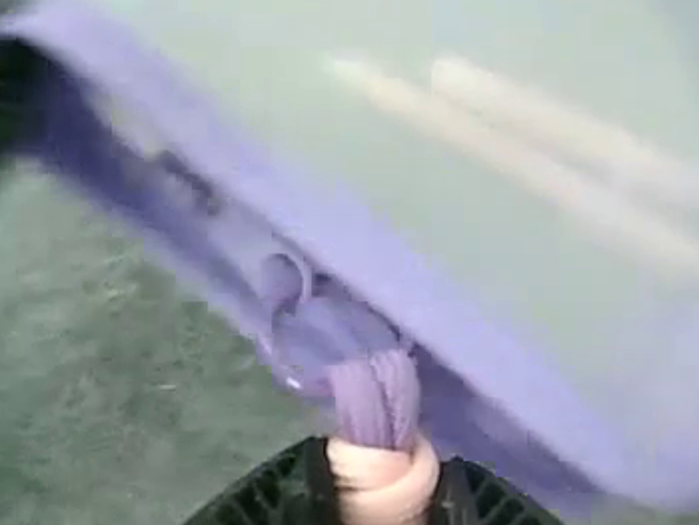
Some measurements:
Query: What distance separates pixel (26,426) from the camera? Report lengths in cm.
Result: About 27.2 cm.
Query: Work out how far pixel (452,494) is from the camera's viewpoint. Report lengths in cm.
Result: Looks like 11.6 cm.
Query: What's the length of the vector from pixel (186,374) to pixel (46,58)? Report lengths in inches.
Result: approx 5.5 in
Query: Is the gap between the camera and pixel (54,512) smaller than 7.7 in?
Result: No.
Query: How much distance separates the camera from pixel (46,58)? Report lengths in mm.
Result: Approximately 148 mm.
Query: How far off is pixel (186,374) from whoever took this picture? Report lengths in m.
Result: I'd say 0.271 m.
